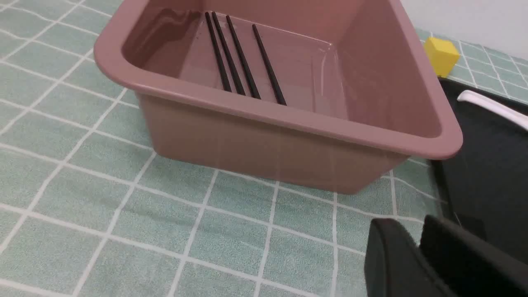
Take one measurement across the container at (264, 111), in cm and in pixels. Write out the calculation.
True size ≈ 20.6 cm
Opposite edges: (137, 96), (445, 96)
Apparent size = 445 - 137 = 308 px
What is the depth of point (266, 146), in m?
0.235
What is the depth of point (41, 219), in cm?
21.4
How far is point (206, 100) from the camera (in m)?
0.192
